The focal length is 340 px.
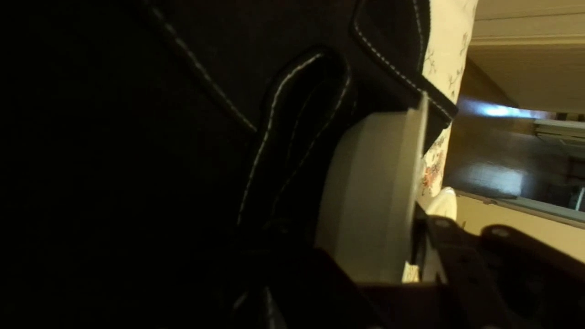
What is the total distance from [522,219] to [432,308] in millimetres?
1461

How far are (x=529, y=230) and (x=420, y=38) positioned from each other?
53.95 inches

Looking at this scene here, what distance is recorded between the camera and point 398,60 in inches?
6.77

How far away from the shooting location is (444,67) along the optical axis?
25.5 cm

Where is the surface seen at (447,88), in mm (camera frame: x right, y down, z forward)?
(122, -63, 269)

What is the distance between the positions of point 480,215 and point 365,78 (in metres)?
1.418

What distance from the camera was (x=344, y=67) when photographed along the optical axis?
143 millimetres

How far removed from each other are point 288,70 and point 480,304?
99mm

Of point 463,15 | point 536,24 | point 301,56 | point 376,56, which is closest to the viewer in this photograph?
point 301,56

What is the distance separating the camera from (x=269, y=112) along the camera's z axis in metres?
0.130

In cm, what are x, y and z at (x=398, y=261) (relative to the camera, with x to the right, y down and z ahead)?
(3.6, 3.3, 11.7)

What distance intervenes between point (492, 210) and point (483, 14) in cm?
77.3

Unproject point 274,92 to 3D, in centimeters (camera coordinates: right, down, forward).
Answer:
(-0.8, -2.9, 13.0)

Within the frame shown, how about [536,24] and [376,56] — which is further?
[536,24]

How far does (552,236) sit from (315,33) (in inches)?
56.28

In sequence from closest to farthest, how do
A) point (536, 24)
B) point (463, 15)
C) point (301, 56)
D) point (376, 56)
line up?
point (301, 56) < point (376, 56) < point (463, 15) < point (536, 24)

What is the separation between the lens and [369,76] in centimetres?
16.4

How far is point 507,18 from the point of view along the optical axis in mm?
1255

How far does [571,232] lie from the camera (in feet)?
3.851

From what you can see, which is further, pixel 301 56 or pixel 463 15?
pixel 463 15

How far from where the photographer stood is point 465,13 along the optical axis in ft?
0.864

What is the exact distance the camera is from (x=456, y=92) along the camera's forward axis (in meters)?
0.287
